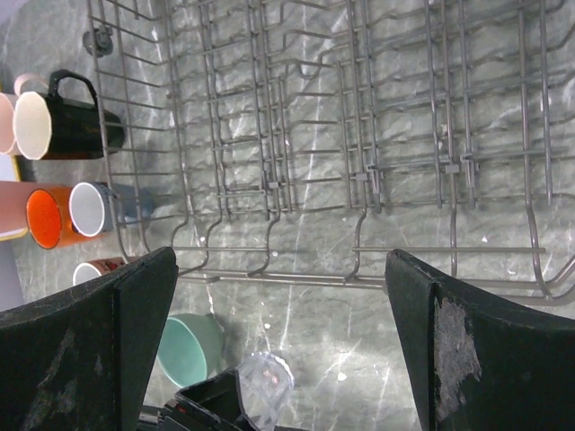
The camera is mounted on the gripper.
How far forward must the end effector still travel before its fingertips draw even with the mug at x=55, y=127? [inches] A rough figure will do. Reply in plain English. Depth-wise, along the approach, the mug at x=55, y=127 lies in front of the fingers by 10in.
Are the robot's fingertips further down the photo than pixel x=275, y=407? No.
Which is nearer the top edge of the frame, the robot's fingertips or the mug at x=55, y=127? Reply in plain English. The mug at x=55, y=127 is closer to the top edge than the robot's fingertips.
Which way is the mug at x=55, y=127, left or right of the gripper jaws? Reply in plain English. In the photo, the mug at x=55, y=127 is found to the left of the gripper.
